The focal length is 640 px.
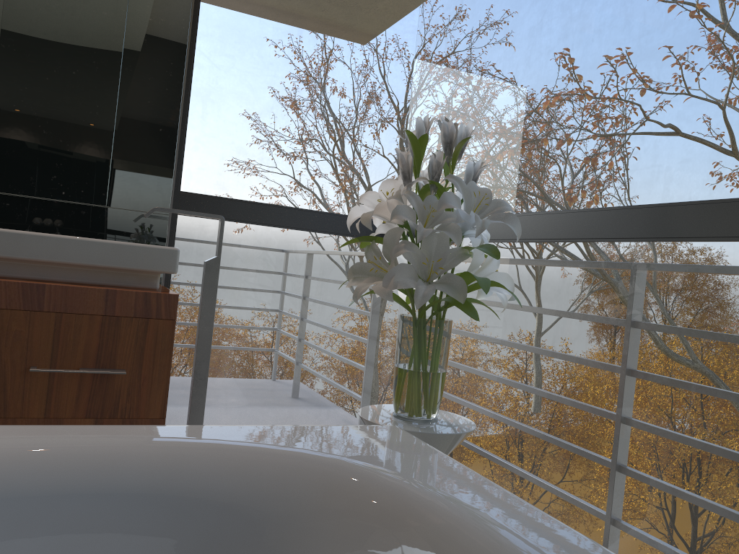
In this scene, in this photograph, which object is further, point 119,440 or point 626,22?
point 626,22

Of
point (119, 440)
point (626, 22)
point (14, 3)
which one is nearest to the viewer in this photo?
point (119, 440)

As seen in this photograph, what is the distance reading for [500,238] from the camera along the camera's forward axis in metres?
2.15

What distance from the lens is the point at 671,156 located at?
11.1ft

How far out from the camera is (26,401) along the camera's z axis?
188cm

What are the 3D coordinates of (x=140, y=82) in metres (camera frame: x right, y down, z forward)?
(-0.86, -0.71, 2.41)

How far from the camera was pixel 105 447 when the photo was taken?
1.08 meters

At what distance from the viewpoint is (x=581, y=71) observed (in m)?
3.89

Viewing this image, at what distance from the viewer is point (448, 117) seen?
2182cm

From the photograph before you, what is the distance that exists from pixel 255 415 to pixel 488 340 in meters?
2.97

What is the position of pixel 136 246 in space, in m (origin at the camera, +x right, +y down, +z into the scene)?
(-0.75, -0.08, 2.05)

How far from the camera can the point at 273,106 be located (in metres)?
5.21

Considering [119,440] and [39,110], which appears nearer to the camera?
[119,440]

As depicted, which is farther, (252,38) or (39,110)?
(252,38)

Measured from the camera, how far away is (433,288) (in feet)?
4.88

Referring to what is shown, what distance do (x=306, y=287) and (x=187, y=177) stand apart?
12.8 ft

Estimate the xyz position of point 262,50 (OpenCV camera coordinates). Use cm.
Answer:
(-88, -180, 523)

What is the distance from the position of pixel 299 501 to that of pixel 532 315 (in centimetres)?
313

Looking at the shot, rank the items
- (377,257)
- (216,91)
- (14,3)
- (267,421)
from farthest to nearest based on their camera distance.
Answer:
(267,421) > (216,91) > (14,3) > (377,257)

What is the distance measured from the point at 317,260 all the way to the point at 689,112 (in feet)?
9.88

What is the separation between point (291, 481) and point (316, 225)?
174 cm

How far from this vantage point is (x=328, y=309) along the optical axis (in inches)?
212

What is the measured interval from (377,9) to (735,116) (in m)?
6.29
